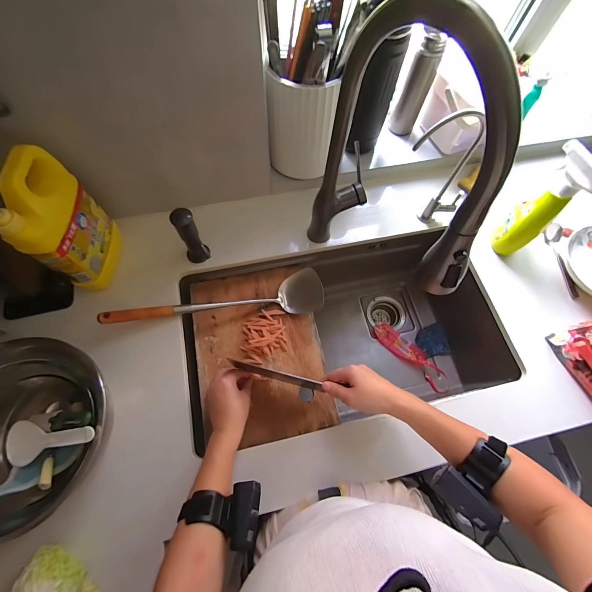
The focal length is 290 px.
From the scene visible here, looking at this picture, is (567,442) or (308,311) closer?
(308,311)

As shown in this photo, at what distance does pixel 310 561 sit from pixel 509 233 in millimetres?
647

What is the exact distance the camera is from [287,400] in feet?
1.804

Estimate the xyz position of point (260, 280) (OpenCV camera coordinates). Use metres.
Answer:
(-0.079, -0.035, 0.641)

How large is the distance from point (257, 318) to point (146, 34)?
0.574 metres

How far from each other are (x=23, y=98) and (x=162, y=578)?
2.264ft

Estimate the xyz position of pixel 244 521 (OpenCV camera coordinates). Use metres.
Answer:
(-0.063, 0.280, 0.357)

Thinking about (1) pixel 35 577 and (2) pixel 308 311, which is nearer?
(1) pixel 35 577

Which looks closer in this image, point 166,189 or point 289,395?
point 289,395

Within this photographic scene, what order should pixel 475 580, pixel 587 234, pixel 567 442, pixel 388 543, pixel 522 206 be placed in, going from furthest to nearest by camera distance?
pixel 567 442
pixel 587 234
pixel 522 206
pixel 388 543
pixel 475 580

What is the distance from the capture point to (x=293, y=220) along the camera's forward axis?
26.64 inches

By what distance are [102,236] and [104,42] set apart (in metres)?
0.344

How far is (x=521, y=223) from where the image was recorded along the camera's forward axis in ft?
1.829

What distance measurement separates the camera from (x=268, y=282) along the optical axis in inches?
25.15

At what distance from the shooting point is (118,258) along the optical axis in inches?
23.65

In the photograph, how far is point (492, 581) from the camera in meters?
0.183

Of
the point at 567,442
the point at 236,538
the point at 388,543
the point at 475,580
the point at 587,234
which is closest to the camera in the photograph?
the point at 475,580

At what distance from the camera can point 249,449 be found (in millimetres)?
482

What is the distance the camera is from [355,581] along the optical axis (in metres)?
0.199

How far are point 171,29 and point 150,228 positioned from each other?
1.244ft

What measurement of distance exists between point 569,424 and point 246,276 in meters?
0.697

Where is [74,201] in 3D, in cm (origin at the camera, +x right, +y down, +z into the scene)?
(-35.5, -15.1, 46.9)

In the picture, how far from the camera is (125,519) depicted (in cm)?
47.8
